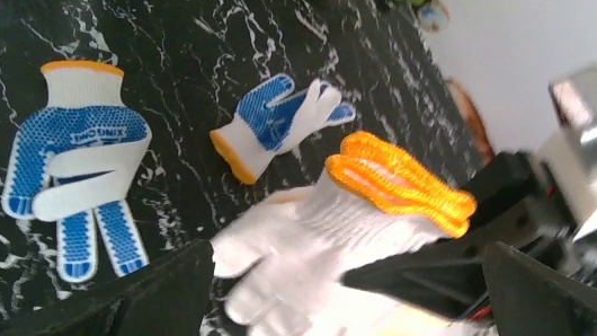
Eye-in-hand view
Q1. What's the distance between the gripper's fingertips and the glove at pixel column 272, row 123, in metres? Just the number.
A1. 0.432

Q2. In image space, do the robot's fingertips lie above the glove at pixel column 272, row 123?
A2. no

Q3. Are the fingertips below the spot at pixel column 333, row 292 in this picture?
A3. no

